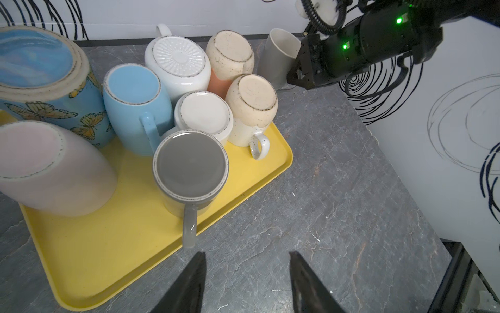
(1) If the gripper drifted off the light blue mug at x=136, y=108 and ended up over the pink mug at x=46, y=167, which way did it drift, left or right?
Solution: left
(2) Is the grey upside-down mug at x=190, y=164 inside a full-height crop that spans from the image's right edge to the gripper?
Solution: no
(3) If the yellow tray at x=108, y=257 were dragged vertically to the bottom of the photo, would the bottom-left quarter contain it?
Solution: yes
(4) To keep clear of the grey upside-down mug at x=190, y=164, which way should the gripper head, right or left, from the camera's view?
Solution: right
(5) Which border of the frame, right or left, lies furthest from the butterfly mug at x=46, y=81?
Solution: right
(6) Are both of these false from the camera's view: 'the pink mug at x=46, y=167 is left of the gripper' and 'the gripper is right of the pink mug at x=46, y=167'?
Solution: no
